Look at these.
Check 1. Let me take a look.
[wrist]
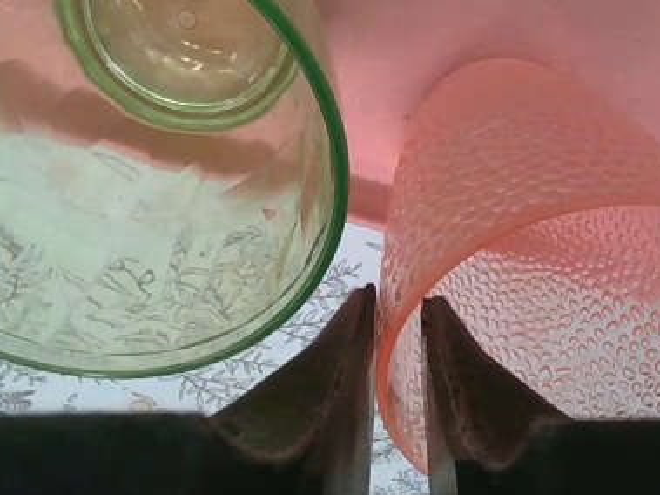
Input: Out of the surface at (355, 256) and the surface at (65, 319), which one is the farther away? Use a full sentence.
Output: Given the surface at (355, 256) and the surface at (65, 319), the farther one from the lens is the surface at (355, 256).
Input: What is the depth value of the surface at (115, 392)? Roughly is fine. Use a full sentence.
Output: Measured from the camera, the surface at (115, 392) is 266 millimeters away.
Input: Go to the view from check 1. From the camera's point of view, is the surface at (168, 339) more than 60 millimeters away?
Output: Yes
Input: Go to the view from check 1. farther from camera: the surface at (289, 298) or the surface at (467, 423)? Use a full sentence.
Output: As for the surface at (289, 298) and the surface at (467, 423), the farther away is the surface at (289, 298).
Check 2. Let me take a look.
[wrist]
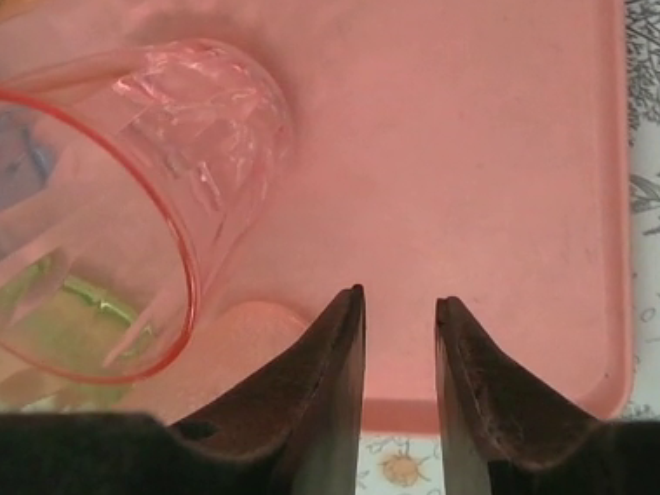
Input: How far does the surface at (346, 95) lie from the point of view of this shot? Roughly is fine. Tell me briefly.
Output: The depth of the surface at (346, 95) is 226 millimeters.
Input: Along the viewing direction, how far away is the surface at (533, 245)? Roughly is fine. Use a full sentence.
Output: Relative to the camera, the surface at (533, 245) sits at a depth of 231 millimeters.
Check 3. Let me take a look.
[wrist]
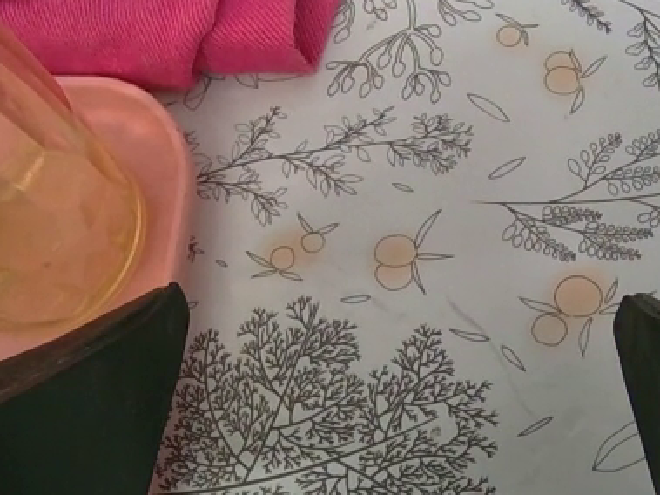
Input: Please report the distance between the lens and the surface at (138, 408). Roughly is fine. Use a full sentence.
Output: Looking through the camera, the surface at (138, 408) is about 131 millimeters away.
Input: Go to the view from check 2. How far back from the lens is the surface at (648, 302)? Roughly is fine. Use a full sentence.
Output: From where the picture was taken, the surface at (648, 302) is about 231 millimeters away.
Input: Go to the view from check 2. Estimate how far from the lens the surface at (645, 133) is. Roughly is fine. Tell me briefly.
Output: The depth of the surface at (645, 133) is 202 millimeters.
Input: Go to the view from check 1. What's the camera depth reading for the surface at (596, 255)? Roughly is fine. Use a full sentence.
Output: Seen from the camera, the surface at (596, 255) lies at a depth of 165 millimeters.
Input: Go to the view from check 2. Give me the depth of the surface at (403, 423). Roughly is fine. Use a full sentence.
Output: The surface at (403, 423) lies at roughly 289 millimeters from the camera.
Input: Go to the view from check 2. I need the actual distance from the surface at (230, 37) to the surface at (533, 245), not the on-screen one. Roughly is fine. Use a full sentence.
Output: Taking depth into account, the surface at (230, 37) and the surface at (533, 245) are 124 millimeters apart.
